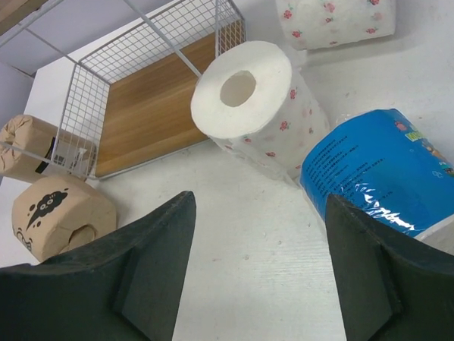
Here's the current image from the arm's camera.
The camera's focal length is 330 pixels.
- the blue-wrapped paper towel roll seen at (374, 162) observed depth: 23.3cm
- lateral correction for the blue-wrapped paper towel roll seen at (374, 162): right
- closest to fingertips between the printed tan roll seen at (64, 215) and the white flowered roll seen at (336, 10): the white flowered roll
